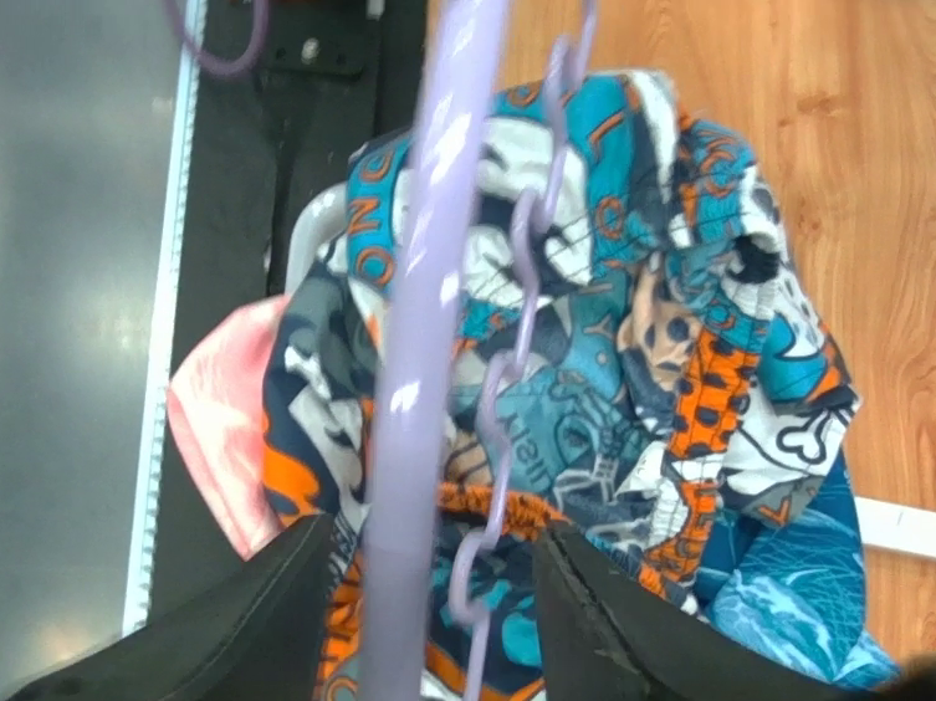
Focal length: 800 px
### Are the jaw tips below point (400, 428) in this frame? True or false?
True

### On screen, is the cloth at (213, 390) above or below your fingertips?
Above

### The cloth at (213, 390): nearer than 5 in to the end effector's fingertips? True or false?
False

